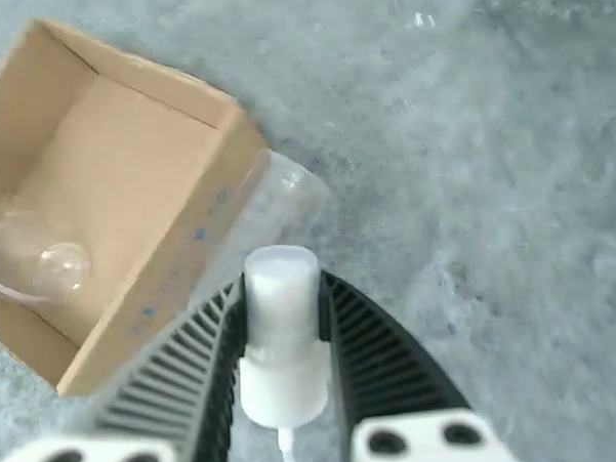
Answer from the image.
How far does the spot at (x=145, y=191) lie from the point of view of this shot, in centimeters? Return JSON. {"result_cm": 29.1}
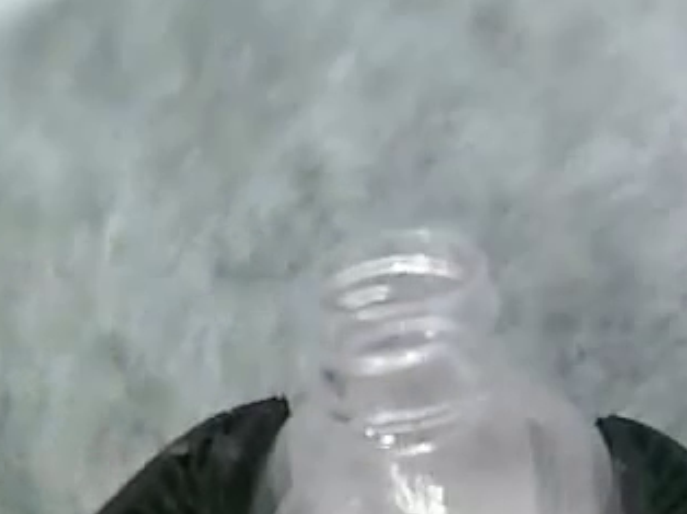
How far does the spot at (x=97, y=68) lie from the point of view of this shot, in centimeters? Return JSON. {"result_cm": 12.6}
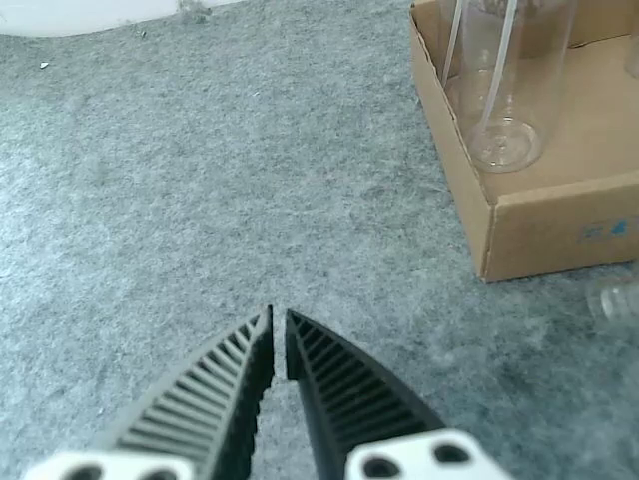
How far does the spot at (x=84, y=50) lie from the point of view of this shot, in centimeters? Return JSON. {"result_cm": 42.8}
